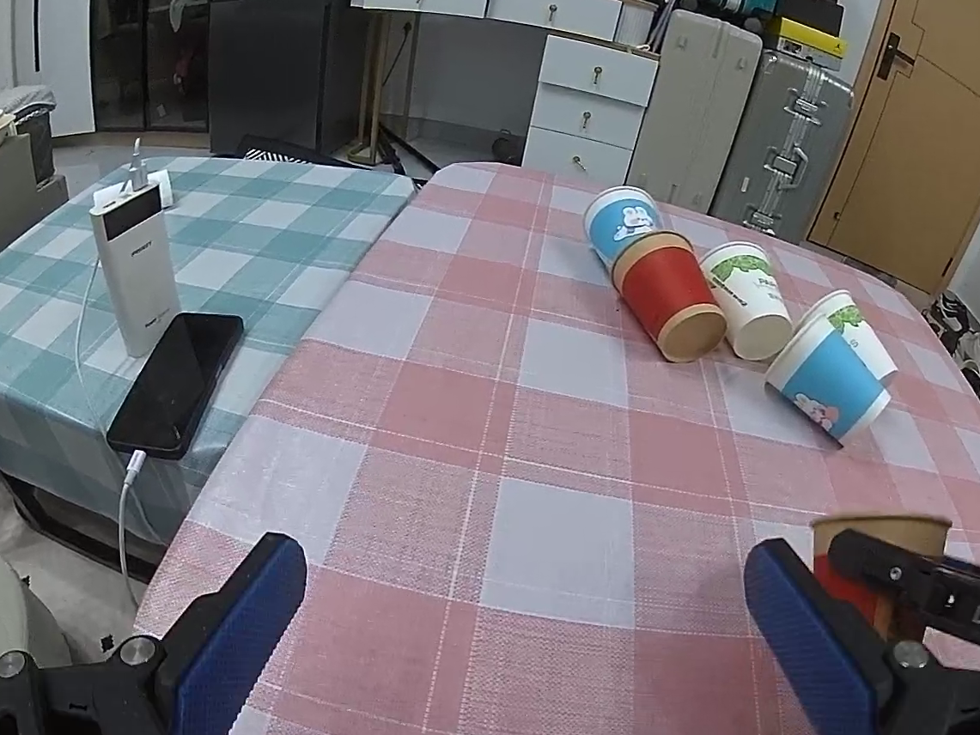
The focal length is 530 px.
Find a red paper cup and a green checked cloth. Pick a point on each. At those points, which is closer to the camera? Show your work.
Red paper cup: pixel (659, 279), depth ~ 37.2 cm
Green checked cloth: pixel (268, 240), depth ~ 57.5 cm
Compare the depths: 37.2 < 57.5
Closer: red paper cup
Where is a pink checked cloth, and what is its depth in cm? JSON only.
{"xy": [520, 682], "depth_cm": 19.7}
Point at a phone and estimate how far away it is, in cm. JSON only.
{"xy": [158, 418], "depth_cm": 34.3}
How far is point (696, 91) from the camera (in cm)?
138.2
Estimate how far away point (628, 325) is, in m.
0.409
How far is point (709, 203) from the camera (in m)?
1.624
